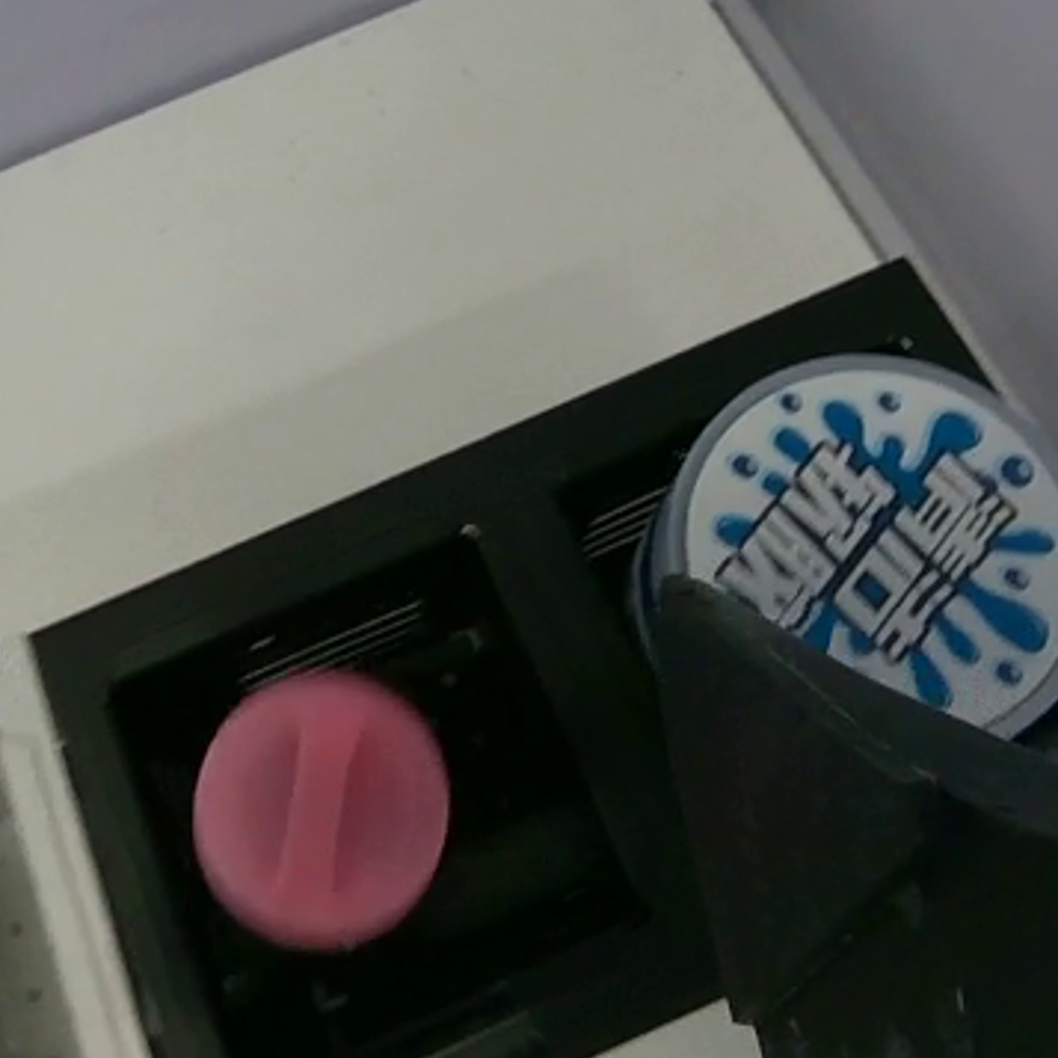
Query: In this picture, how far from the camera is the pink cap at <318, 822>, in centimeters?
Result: The camera is 18.4 centimeters from the pink cap at <318, 822>.
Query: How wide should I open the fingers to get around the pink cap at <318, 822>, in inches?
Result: Just about 1.6 inches.
